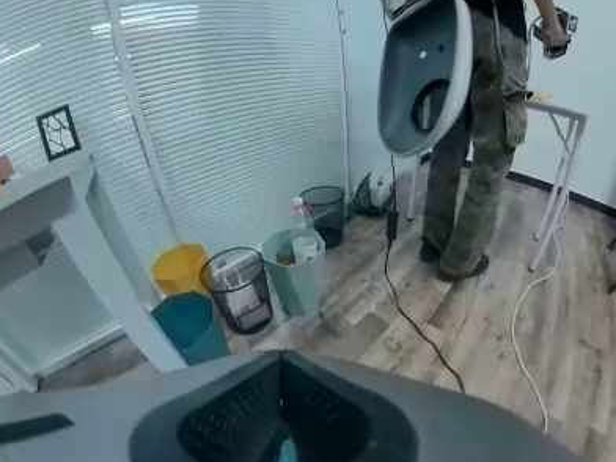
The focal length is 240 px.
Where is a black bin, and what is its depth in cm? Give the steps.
Location: (326, 201)
Endpoints: (319, 187), (342, 240)
Size in pixels = √((342 - 319)² + (240 - 187)²) = 58 px
Physical size ≈ 31.4 cm
Depth = focal length × physical size / size in pixels = 240 × 31.4 / 58 = 129.9 cm
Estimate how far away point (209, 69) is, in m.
0.77
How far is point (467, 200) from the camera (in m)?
0.72
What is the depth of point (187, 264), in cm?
92.9
